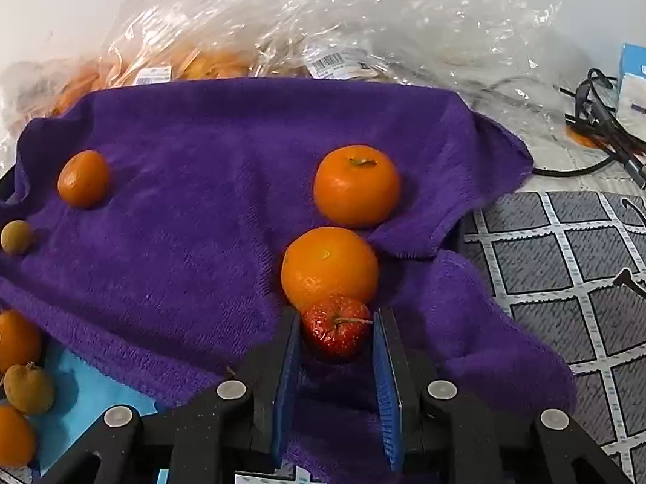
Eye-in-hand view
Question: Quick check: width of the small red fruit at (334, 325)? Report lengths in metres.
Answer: 0.020 metres

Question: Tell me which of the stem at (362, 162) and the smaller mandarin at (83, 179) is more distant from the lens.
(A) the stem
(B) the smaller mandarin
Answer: B

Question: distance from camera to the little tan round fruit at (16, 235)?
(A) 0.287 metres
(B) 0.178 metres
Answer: B

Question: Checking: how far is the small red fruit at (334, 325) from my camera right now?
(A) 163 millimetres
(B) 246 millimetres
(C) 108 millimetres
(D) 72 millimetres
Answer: C

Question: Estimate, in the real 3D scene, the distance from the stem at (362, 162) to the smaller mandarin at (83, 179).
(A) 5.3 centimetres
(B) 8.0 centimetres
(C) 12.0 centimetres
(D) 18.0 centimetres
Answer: D

